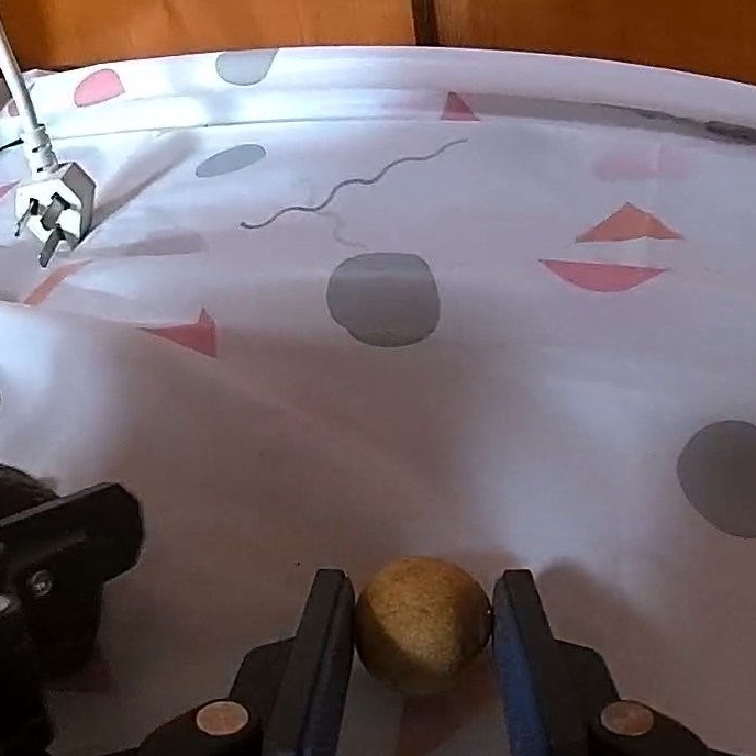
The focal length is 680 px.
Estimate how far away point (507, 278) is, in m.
0.164
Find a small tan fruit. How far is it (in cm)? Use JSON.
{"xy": [421, 611], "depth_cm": 10.7}
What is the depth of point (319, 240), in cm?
21.0
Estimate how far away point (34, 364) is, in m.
0.178
